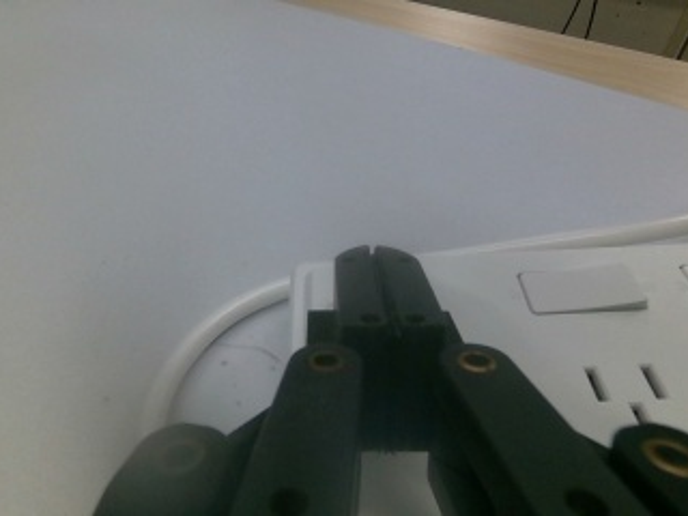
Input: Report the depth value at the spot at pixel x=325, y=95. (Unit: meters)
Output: ~0.243 m
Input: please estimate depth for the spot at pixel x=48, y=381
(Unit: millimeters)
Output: ~138 mm
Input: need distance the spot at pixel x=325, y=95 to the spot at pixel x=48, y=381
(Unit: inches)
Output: ~7.1 in
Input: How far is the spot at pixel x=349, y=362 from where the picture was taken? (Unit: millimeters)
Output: ~71 mm
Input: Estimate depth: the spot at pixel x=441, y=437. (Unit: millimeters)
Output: ~73 mm
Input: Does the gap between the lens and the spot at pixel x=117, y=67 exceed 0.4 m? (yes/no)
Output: no
